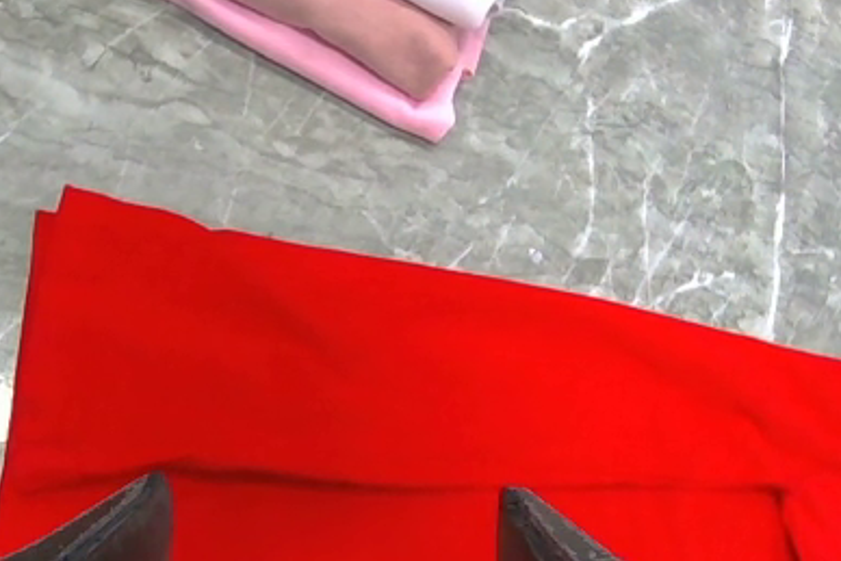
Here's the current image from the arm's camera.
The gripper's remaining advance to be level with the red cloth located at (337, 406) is 13 cm.
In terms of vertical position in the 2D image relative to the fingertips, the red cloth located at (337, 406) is further up.
